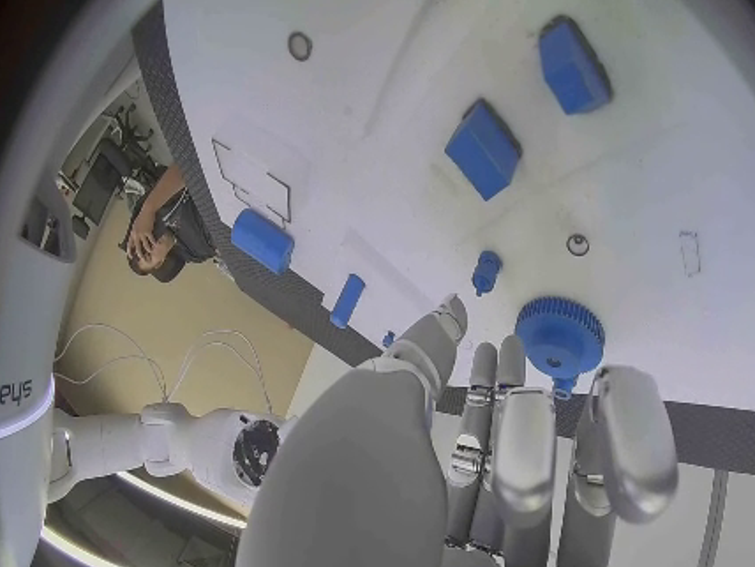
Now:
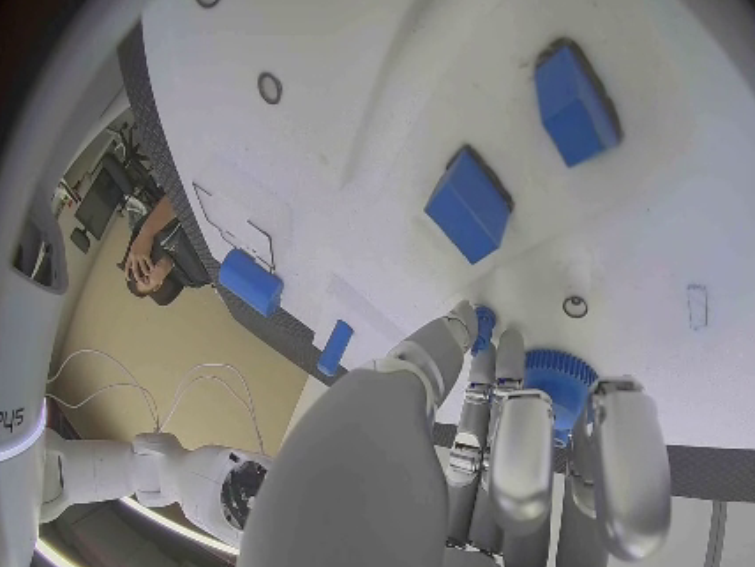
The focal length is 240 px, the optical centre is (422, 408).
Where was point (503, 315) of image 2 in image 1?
[510, 258]
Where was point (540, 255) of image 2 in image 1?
[545, 199]
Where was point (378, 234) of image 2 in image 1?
[395, 182]
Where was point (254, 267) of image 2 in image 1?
[267, 226]
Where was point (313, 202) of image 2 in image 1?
[332, 154]
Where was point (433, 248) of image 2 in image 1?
[447, 194]
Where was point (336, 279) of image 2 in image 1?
[350, 232]
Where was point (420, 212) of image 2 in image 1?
[438, 158]
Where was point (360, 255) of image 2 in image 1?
[377, 204]
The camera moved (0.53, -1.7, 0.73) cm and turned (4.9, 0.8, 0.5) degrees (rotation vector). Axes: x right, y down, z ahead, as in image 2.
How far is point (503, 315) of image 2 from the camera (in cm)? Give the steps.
In image 1: (510, 258)
Lens distortion: too large to triangulate
Depth ≈ 11.5 cm
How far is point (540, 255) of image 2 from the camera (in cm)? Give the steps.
In image 1: (545, 199)
Lens distortion: too large to triangulate
Depth ≈ 7.8 cm
